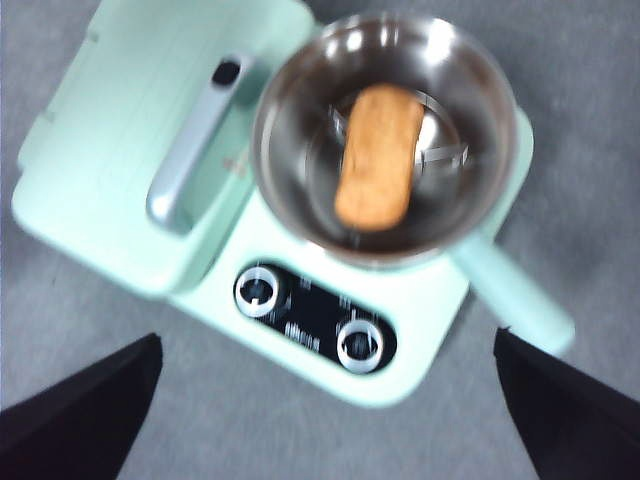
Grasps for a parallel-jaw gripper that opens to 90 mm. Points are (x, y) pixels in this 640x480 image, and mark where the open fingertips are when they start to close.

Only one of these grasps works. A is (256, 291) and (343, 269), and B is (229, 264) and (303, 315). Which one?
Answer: B

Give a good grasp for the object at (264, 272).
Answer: [[265, 251], [265, 328]]

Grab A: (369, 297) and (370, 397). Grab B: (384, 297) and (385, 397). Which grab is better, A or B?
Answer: A

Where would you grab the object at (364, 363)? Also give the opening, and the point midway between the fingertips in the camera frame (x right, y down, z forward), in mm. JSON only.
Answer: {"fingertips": [[328, 325], [393, 365]], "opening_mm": 56, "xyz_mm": [24, 79, 332]}

